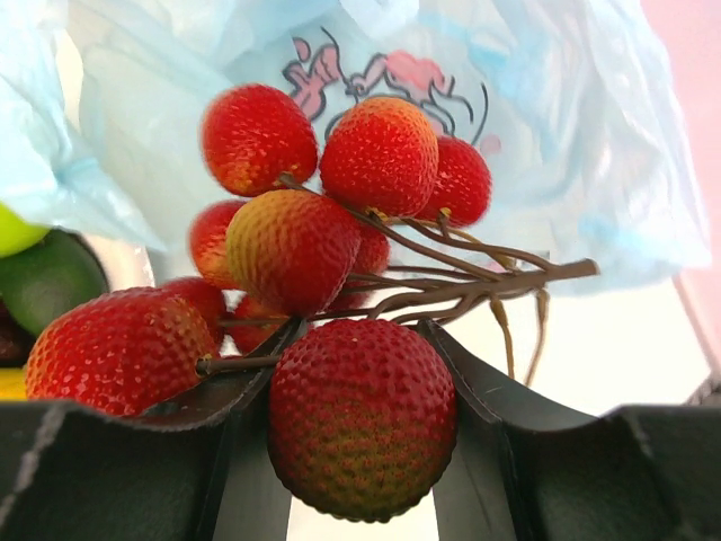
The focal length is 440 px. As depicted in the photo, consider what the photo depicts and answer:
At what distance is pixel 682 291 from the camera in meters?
0.604

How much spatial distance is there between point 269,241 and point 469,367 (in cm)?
6.1

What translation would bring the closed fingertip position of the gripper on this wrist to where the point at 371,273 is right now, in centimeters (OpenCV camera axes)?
(0.3, -1.7, 0.6)

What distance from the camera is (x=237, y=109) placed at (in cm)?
14.1

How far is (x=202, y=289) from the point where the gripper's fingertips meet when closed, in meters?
0.062

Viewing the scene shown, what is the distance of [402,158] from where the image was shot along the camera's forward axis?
136mm

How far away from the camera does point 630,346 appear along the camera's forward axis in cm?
56.2

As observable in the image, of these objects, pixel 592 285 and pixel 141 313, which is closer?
pixel 141 313

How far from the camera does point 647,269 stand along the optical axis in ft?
1.899

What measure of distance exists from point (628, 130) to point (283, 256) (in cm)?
57.8

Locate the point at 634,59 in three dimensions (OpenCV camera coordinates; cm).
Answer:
(31.1, -24.8, 50.3)

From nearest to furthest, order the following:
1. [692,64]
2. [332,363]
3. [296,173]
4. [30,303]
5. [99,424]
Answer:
[99,424] → [332,363] → [296,173] → [30,303] → [692,64]

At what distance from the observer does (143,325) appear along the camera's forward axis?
9.4cm

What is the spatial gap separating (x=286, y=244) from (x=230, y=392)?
4.6 centimetres

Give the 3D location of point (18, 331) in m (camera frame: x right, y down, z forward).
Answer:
(-0.232, 0.039, 0.292)

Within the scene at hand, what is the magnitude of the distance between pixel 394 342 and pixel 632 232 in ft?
1.934

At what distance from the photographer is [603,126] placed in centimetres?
54.6

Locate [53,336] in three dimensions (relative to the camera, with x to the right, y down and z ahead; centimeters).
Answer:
(-6.6, 1.3, 9.3)

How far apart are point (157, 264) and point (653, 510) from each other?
37.7 centimetres

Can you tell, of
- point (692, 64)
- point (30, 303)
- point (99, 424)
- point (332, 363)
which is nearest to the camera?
point (99, 424)

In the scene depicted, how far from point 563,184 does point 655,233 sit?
16.4 centimetres

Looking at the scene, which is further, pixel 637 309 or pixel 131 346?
pixel 637 309

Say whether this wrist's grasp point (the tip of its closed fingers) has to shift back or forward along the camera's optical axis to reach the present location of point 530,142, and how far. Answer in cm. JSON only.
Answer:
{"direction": "forward", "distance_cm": 36.0}

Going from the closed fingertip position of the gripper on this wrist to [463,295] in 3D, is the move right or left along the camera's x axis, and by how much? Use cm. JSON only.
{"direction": "right", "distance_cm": 3.6}

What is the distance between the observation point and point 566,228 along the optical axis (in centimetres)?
52.7

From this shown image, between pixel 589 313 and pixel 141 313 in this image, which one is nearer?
pixel 141 313

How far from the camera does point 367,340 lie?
9.3 centimetres
